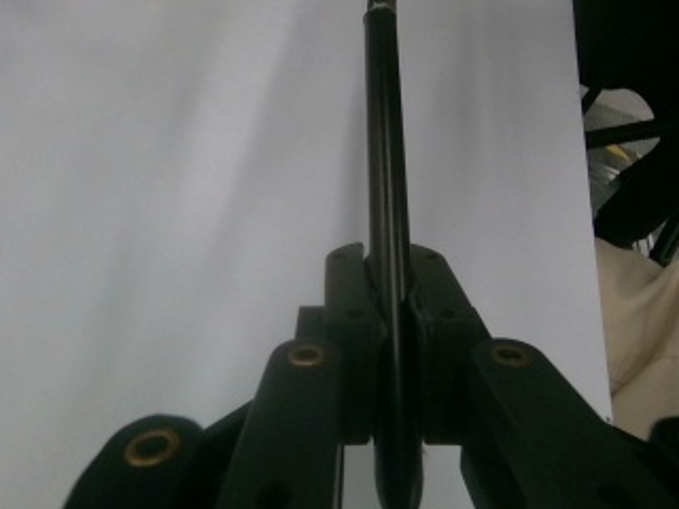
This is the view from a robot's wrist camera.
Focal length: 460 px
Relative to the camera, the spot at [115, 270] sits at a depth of 147 millimeters.
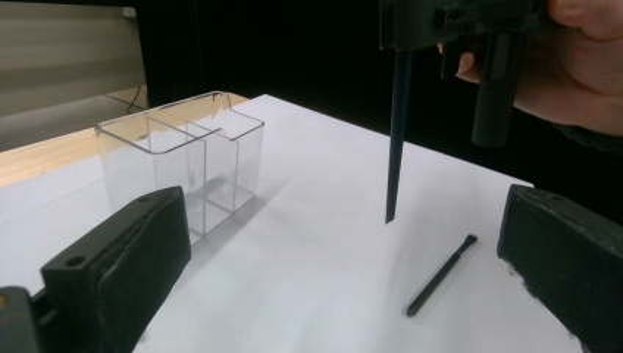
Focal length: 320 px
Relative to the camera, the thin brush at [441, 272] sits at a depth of 294 millimeters.
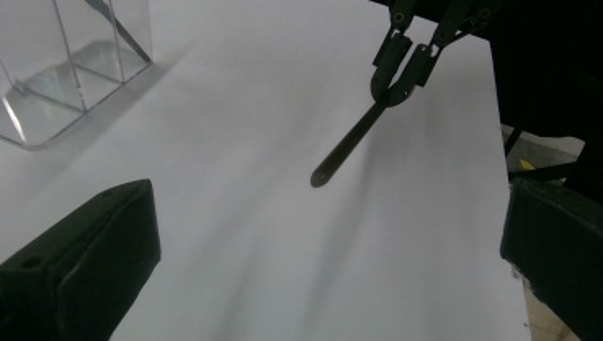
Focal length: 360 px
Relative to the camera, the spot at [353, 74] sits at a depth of 361 millimeters.
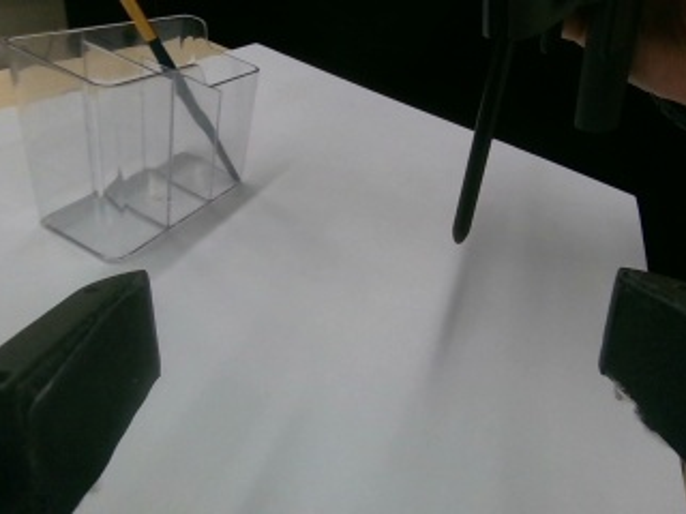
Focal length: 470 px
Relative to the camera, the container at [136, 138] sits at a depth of 220 millimeters.
